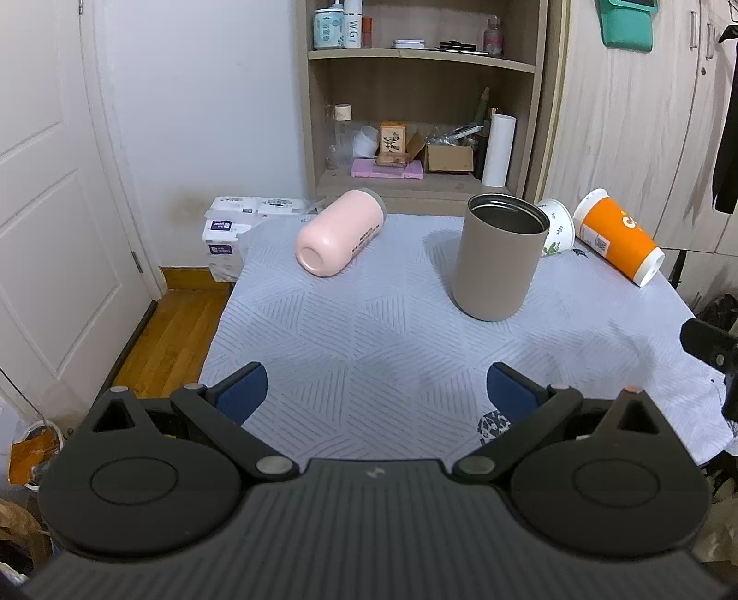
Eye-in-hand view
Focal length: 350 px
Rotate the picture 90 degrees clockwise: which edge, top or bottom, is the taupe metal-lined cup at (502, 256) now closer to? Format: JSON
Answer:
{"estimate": "bottom"}
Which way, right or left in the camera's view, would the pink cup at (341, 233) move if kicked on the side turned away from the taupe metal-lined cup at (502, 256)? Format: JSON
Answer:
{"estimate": "right"}
